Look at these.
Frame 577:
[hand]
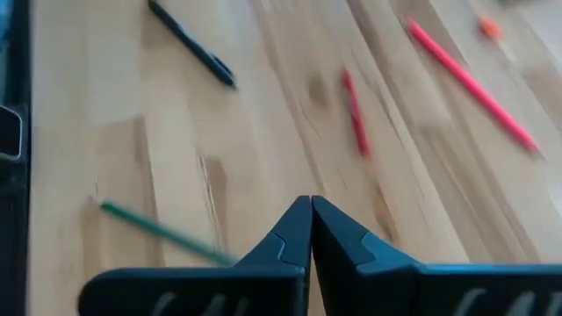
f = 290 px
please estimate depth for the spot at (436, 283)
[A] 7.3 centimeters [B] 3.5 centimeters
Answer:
B
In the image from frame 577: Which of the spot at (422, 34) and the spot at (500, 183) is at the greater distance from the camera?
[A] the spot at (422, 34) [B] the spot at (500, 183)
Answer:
A
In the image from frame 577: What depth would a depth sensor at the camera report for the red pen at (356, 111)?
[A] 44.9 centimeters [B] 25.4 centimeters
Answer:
B
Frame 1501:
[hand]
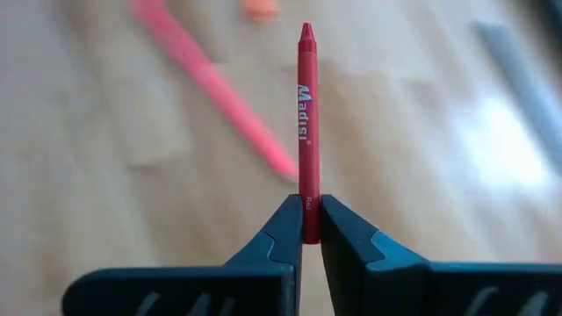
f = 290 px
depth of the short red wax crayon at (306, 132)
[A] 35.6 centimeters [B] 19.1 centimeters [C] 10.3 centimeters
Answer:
C
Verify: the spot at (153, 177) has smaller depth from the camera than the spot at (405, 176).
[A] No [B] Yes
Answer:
B
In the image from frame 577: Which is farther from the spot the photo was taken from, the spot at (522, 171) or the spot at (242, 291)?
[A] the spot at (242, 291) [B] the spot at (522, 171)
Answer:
B
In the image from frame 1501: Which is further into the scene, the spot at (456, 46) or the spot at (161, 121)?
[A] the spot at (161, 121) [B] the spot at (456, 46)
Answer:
B
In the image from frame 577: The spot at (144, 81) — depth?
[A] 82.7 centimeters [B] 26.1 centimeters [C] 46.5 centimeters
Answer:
B
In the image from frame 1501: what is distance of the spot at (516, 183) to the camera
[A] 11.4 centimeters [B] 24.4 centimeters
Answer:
B
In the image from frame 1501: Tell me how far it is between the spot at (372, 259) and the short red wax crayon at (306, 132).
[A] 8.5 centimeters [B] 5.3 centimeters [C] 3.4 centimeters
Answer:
B
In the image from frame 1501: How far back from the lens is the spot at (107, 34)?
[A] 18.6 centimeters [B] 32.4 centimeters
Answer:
A
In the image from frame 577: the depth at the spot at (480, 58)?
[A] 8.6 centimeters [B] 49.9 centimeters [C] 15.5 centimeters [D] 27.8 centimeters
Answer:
D
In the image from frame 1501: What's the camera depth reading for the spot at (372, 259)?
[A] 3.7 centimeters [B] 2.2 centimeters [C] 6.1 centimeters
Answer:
C
